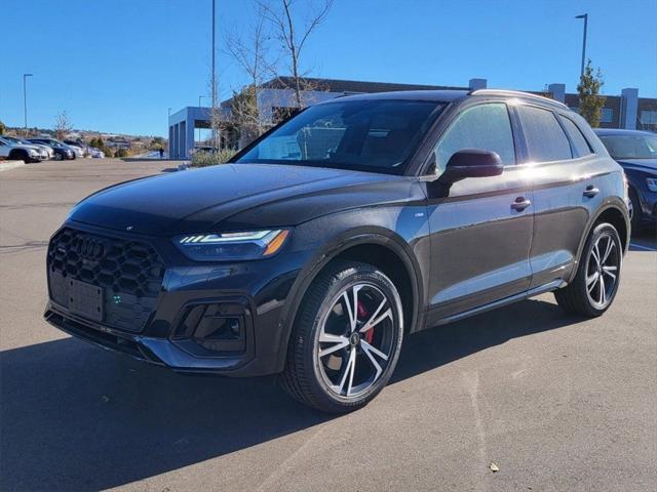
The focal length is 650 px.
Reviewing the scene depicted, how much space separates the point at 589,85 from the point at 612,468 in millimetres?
27319

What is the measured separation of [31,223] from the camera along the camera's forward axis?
418 inches

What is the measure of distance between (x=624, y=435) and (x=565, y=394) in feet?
1.85

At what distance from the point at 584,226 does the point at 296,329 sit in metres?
3.04

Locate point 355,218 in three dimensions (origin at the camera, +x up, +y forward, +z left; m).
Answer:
(0.14, 3.48, -0.14)

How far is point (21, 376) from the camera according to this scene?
4109 mm

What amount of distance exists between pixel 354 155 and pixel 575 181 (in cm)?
195

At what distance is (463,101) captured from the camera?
14.5 feet

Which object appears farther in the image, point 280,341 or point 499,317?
point 499,317

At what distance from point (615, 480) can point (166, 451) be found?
6.99ft

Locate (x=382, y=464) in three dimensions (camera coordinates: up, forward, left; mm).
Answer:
(-1045, 3119, -257)

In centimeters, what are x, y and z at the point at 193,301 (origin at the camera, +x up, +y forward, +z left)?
(-26, 306, 63)

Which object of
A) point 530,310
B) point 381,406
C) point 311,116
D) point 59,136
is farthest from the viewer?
point 59,136

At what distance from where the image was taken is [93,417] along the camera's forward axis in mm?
3543

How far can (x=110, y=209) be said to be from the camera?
3.50 metres

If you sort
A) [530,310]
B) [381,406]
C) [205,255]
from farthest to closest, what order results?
[530,310]
[381,406]
[205,255]

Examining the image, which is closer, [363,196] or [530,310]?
[363,196]

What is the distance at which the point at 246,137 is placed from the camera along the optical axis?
24.0m

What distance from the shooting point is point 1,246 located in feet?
28.0

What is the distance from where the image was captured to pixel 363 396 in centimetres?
369

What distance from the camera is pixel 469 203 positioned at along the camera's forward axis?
13.6 ft

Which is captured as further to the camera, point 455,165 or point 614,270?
point 614,270

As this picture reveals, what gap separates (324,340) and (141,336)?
93 centimetres
